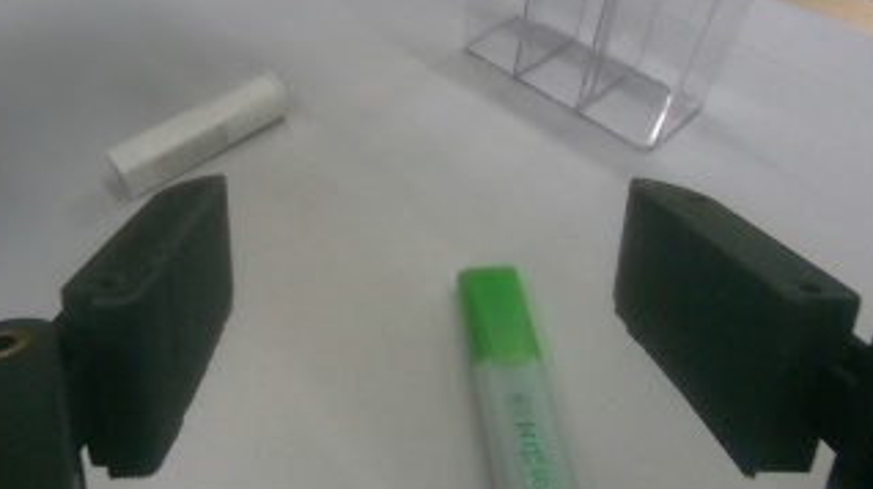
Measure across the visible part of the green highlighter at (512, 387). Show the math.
Actual size: about 2.5 cm
Edge pixels: (476, 398), (547, 378)
Apparent size = sqrt((547 - 476)^2 + (398 - 378)^2) = 74 px
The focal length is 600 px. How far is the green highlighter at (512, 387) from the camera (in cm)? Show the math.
Depth = focal length * actual size / apparent size = 600 * 2.5 / 74 = 20.3 cm
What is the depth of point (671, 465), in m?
0.193
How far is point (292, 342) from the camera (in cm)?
22.7
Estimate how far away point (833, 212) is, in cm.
26.5
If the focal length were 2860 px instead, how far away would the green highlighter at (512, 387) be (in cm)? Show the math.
Depth = focal length * actual size / apparent size = 2860 * 2.5 / 74 = 96.6 cm
